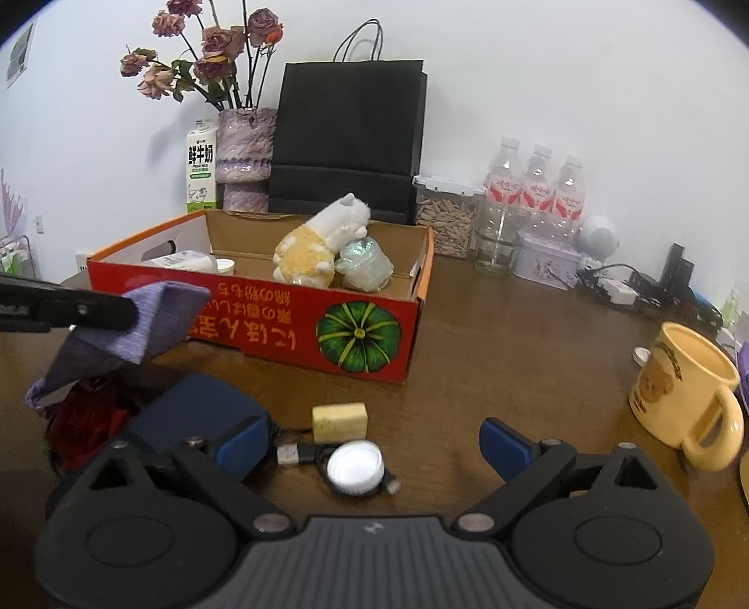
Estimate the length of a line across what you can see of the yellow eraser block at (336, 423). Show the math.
True span ≈ 3.3 cm
Edge pixels: (311, 426), (368, 421)
Span in pixels = √((368 − 311)² + (426 − 421)²) = 57 px
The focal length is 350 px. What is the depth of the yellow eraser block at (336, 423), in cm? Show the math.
Distance from the camera = focal length × true span / span in pixels = 350 × 3.3 / 57 = 20.3 cm
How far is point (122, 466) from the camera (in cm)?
6.6
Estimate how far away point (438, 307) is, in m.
0.385
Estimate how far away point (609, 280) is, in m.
0.519
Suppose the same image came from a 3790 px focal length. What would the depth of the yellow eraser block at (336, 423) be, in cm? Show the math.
Distance from the camera = focal length × true span / span in pixels = 3790 × 3.3 / 57 = 219.4 cm
